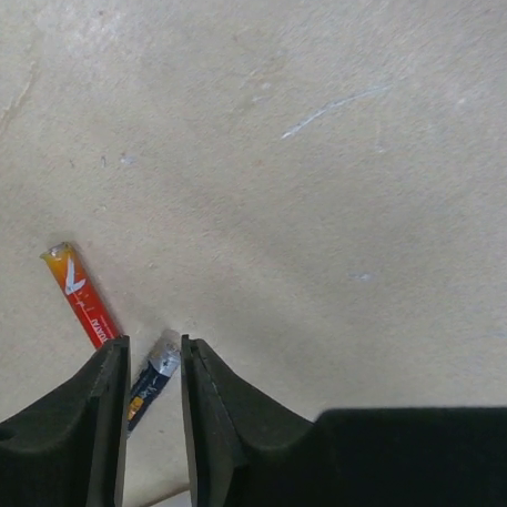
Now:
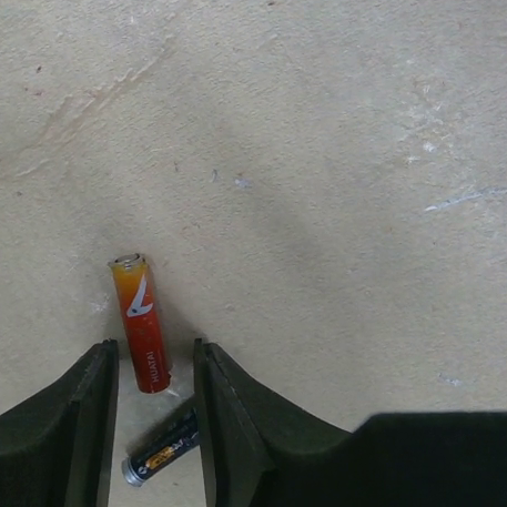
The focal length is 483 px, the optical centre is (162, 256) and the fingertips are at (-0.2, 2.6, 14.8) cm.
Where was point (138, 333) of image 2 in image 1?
[80, 306]
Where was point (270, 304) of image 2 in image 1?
[184, 254]
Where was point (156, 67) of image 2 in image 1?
[31, 89]
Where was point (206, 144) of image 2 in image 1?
[89, 138]
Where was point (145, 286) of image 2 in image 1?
[74, 266]
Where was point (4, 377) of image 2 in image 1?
out of view
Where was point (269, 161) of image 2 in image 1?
[142, 136]
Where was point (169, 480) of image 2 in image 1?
[154, 428]
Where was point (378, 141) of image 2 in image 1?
[224, 93]
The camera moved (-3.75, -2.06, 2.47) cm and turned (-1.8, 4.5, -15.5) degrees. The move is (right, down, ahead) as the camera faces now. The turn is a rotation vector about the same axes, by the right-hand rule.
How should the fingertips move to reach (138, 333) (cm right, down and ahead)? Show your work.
Match in image 1: (80, 306)
Lens distortion: small
With the camera's turn undone = (80, 306) rotated by (1.8, -4.5, 15.5) degrees = (32, 262)
Shift in x = 32 - 138 = -106 px
Pixels from centre = 32 - 162 = -130 px
Depth = (focal length * move right - pixels from centre * move ahead) / shift = (483 * (-3.75) - (-130) * 2.47) / (-106) = (-1811.25 - (-321.1)) / (-106) = -1490.15 / (-106) = 14.1 cm
Right of the camera = (x - centre x) * depth / focal length = (138 - 162) * 14.1 / 483 = -0.7 cm
Down from the camera = (y - centre y) * depth / focal length = (333 - 256) * 14.1 / 483 = 2.2 cm
From the fingertips = (right, down, depth) - fingertips = (-0.7, 2.2, 14.1) - (-0.2, 2.6, 14.8) = (-0.5, -0.4, -0.7) cm
Between the fingers? yes
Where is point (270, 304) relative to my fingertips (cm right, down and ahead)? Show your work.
Match in image 1: (184, 254)
Lens distortion: small
With the camera's turn undone = (184, 254) rotated by (1.8, -4.5, 15.5) degrees = (148, 240)
Shift in x = 148 - 270 = -122 px
Pixels from centre = 148 - 162 = -14 px
Depth = (focal length * move right - pixels from centre * move ahead) / shift = (483 * (-3.75) - (-14) * 2.47) / (-122) = (-1811.25 - (-34.58)) / (-122) = -1776.67 / (-122) = 14.6 cm
Right of the camera = (x - centre x) * depth / focal length = (270 - 162) * 14.6 / 483 = 3.3 cm
Down from the camera = (y - centre y) * depth / focal length = (304 - 256) * 14.6 / 483 = 1.5 cm
From the fingertips = (right, down, depth) - fingertips = (3.3, 1.5, 14.6) - (-0.2, 2.6, 14.8) = (3.5, -1.1, -0.2) cm
Between the fingers? maybe
